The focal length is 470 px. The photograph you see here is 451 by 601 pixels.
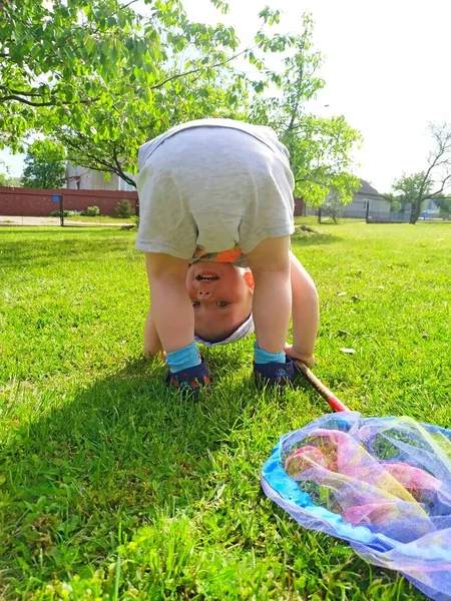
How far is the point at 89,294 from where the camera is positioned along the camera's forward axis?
12.3 ft

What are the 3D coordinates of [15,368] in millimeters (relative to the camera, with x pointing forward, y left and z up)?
(2051, 920, -297)

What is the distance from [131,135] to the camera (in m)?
7.63

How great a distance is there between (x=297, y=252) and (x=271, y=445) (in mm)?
6693

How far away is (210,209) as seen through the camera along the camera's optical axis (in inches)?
58.3

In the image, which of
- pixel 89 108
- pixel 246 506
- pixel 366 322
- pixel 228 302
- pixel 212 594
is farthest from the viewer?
pixel 89 108

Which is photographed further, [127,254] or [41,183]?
[41,183]

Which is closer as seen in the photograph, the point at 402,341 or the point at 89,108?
the point at 402,341

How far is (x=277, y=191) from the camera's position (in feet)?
5.09

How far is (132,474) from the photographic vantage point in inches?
49.3

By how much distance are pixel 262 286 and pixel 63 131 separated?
45.2ft

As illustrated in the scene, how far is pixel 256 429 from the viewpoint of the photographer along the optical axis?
4.83 feet

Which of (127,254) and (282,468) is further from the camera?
(127,254)

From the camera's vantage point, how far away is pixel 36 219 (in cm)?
2352

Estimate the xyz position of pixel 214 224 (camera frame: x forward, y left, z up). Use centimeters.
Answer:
(150, 3, 24)

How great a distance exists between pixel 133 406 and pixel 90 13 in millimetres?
5501

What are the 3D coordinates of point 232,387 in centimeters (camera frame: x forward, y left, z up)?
(182, -3, -34)

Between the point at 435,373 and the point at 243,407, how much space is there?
0.87 m

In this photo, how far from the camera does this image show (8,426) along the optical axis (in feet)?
4.94

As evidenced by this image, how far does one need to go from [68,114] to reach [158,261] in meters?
6.09

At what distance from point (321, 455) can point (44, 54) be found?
17.7 ft

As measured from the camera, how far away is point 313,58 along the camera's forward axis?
13.8 meters

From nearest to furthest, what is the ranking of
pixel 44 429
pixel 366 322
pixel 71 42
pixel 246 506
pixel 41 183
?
1. pixel 246 506
2. pixel 44 429
3. pixel 366 322
4. pixel 71 42
5. pixel 41 183
